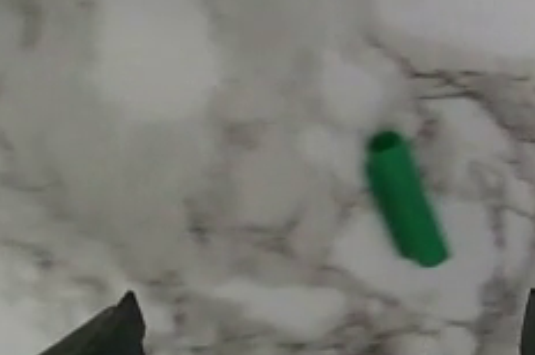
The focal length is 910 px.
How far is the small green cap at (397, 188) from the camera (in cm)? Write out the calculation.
Physical size ≈ 4.2 cm
Endpoints: (377, 135), (427, 266)
Apparent size = √((427 − 377)² + (266 − 135)²) = 140 px
Distance from the camera = focal length × physical size / apparent size = 910 × 4.2 / 140 = 27.3 cm
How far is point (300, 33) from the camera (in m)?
0.226
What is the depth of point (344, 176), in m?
0.250
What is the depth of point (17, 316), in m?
0.238
